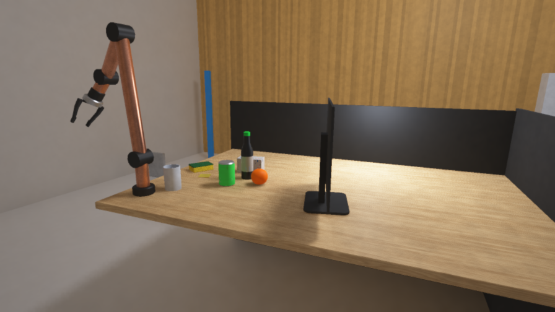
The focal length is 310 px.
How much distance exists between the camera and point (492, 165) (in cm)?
164.1

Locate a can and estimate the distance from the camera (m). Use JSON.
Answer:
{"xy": [226, 173], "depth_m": 1.403}

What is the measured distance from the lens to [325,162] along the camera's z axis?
46.23 inches

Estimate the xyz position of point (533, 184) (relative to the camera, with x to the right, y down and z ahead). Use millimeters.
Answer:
(1051, 118, 1280)

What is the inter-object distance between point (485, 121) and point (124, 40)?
68.15 inches

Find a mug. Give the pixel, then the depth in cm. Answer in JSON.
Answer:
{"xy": [172, 177], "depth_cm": 134.5}

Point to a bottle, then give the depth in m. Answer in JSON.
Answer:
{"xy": [246, 157], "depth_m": 1.498}

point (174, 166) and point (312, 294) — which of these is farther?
point (312, 294)

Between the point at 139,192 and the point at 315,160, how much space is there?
1033mm

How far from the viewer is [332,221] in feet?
3.544

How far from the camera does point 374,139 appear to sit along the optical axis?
183.7cm

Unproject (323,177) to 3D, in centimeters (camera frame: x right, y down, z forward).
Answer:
(17.4, 8.4, 118.9)

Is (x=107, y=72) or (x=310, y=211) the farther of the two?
(x=107, y=72)

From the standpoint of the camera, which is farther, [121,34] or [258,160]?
[258,160]

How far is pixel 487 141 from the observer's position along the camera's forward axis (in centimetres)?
162.7

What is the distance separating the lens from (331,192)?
1.328m

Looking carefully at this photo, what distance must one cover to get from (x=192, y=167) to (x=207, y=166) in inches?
3.04

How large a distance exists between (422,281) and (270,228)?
135.4cm

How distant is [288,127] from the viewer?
2022mm

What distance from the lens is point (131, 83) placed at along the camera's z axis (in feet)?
3.994

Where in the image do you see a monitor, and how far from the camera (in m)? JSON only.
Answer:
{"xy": [336, 197], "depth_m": 1.271}
